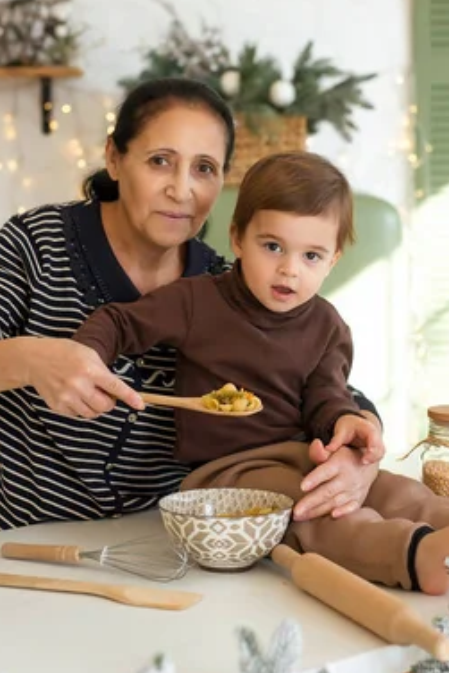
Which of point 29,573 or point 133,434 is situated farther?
point 133,434

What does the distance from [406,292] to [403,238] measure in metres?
0.18

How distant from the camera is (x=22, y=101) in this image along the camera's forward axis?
145 inches

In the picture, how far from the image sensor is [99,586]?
131 cm

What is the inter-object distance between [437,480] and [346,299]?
1778 mm

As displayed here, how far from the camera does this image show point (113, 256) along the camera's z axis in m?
1.78

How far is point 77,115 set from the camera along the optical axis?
3696 millimetres

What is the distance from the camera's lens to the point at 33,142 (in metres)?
3.70

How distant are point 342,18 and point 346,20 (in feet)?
0.04

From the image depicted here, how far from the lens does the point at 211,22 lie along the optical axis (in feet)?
12.0

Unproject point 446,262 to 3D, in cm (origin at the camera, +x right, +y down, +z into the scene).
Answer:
(67, -22, 372)

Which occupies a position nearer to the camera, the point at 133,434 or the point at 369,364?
the point at 133,434

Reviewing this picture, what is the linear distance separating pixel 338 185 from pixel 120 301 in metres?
0.36

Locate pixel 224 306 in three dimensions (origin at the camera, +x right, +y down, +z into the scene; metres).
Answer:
(0.00, -0.04, 1.67)

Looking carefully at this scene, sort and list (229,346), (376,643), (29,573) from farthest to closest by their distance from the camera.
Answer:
(229,346)
(29,573)
(376,643)

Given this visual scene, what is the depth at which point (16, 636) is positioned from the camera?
118 cm

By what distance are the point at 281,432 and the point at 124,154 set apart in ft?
1.52

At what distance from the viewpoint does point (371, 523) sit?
139 centimetres

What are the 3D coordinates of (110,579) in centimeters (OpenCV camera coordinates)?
(-13, 27, 138)

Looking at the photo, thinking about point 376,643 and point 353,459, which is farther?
point 353,459

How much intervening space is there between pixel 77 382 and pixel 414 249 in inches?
96.1

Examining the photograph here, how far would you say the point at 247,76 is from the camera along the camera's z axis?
11.0ft

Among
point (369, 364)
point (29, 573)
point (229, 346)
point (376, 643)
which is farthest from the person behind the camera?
point (369, 364)
